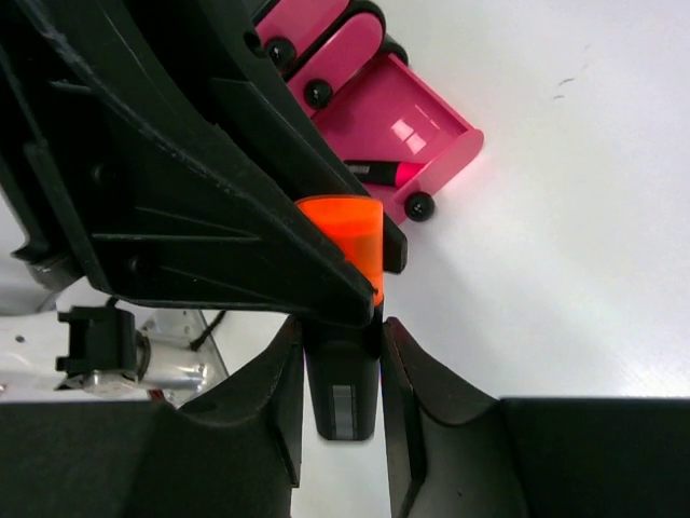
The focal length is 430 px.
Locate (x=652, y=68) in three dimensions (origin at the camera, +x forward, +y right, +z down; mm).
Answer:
(363, 260, -170)

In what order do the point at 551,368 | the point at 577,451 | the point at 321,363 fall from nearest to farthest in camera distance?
1. the point at 577,451
2. the point at 321,363
3. the point at 551,368

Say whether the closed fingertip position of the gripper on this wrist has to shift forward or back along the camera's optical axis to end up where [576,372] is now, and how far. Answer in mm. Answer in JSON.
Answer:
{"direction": "forward", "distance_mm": 184}

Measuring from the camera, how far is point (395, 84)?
48.2cm

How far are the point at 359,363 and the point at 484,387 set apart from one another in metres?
0.265

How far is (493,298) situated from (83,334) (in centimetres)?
38.7

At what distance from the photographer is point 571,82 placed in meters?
0.396

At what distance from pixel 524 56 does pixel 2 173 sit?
45.3 centimetres

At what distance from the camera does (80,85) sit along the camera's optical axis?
9.7cm

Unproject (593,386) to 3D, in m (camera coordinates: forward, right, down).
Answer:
(0.324, 0.186, 0.094)

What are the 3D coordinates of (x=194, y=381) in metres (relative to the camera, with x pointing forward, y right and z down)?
(0.508, -0.190, 0.141)

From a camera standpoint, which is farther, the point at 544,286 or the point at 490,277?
the point at 490,277

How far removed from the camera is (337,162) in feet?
0.430

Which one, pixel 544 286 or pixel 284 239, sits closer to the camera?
pixel 284 239

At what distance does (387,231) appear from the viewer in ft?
0.430

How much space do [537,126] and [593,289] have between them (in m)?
0.164

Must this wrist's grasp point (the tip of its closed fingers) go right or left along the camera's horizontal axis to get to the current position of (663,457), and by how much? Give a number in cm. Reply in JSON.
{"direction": "right", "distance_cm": 2.6}

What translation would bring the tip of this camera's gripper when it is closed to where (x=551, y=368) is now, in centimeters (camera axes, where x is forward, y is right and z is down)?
(19.3, 16.4, 6.3)

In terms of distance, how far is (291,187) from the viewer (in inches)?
5.31

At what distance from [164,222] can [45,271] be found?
0.130 ft

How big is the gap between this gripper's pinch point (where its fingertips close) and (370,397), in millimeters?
27

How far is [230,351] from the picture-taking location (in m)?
0.518

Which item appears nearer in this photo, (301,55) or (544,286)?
(544,286)

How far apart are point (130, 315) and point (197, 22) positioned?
400 mm

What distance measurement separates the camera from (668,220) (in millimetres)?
328

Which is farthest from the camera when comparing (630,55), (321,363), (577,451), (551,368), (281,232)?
(630,55)

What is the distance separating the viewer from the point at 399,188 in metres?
0.442
